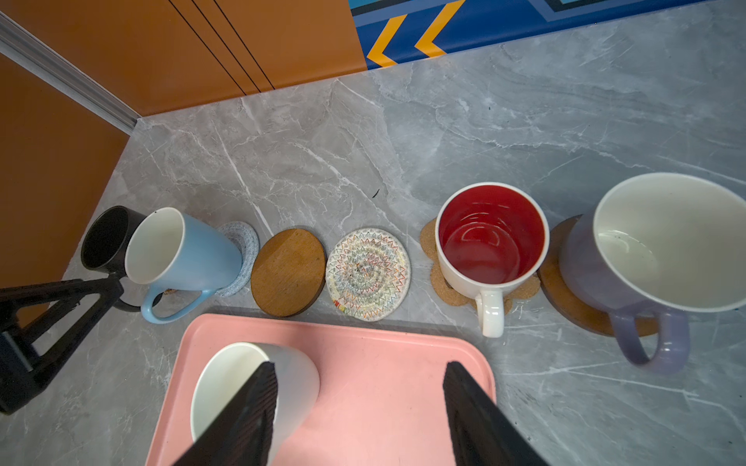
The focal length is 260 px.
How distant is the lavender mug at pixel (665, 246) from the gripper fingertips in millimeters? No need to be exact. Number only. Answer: 283
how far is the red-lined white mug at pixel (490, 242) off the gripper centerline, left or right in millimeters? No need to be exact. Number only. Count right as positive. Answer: +139
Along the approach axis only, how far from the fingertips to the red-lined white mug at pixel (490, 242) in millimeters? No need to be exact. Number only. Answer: 180
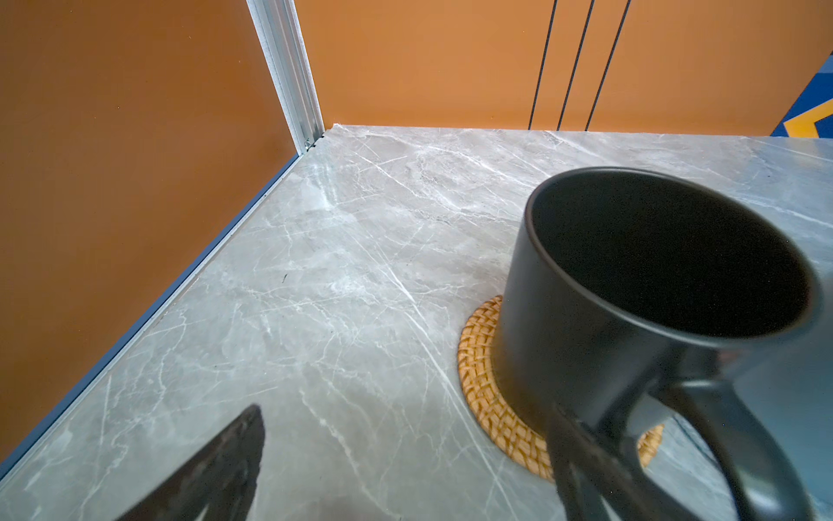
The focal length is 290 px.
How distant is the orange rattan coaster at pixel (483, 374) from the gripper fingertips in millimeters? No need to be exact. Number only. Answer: 88
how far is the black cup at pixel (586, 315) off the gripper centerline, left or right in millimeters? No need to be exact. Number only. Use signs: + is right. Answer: +54
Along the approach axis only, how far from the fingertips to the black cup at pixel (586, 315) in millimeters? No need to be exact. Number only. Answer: 7
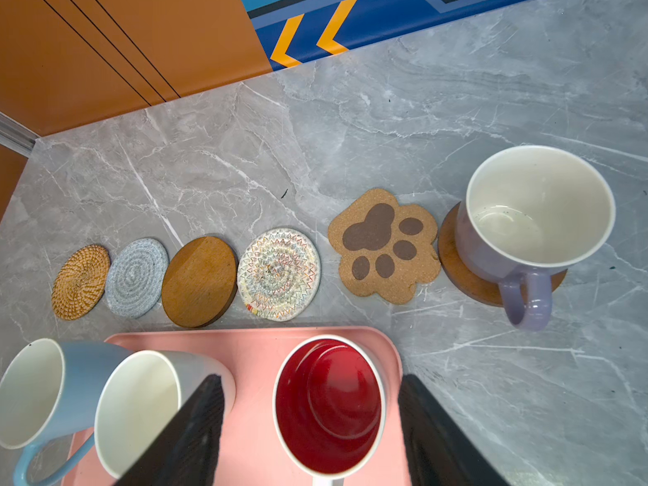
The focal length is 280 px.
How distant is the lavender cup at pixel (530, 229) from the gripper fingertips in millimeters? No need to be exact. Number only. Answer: 273
